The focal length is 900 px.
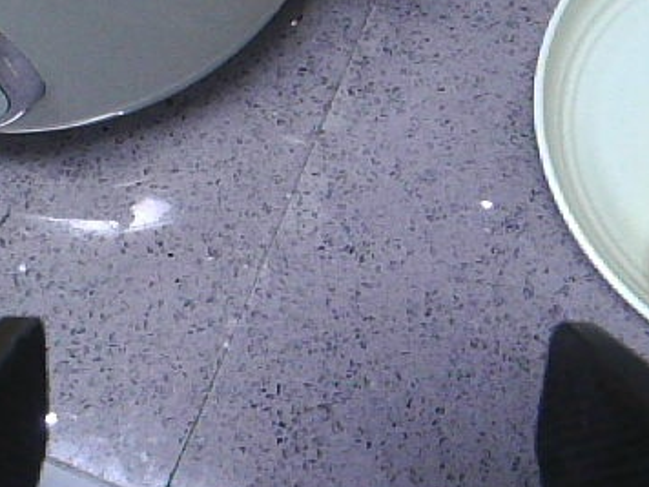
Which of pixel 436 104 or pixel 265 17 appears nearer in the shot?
pixel 265 17

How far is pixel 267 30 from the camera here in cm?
37.5

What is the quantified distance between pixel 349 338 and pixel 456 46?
0.429ft

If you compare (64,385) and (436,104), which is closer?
(64,385)

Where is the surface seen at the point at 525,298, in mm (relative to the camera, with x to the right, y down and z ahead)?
(77, 21, 348)

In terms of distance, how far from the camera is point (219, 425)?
33.6 cm

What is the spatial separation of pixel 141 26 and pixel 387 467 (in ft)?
0.581

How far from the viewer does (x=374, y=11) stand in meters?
0.379

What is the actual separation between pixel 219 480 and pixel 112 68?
0.150m

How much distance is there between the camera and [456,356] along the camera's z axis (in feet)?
1.125

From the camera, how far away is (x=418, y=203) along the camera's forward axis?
0.357m

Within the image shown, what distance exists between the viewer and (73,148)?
0.360m

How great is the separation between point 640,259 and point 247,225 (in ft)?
0.488

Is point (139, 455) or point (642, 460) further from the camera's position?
point (139, 455)

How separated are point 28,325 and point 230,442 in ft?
0.752

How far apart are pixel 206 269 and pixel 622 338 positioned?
0.158 metres

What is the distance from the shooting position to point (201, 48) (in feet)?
1.040

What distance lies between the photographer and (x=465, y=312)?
1.138ft

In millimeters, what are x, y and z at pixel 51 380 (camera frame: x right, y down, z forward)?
(-100, 50, 338)

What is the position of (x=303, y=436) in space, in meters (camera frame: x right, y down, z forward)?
(-0.007, 0.070, 0.335)

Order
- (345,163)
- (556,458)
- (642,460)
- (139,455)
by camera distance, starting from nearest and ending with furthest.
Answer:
1. (642,460)
2. (556,458)
3. (139,455)
4. (345,163)

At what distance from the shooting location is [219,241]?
0.352 m

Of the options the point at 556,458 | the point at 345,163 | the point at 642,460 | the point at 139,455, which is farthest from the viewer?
the point at 345,163
